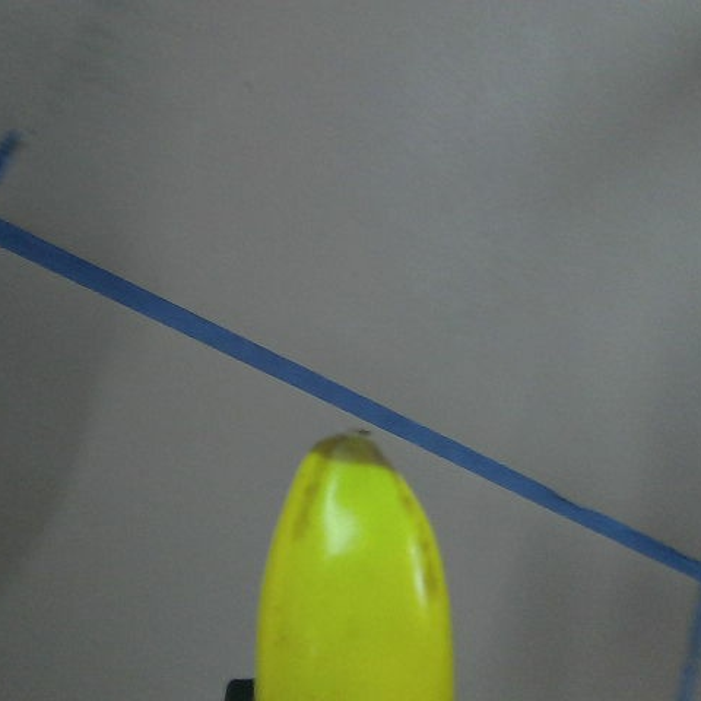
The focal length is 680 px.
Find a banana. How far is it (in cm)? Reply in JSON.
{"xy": [355, 619], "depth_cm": 11.8}
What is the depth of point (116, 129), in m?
0.288
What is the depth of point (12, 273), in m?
0.271
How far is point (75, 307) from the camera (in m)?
0.278
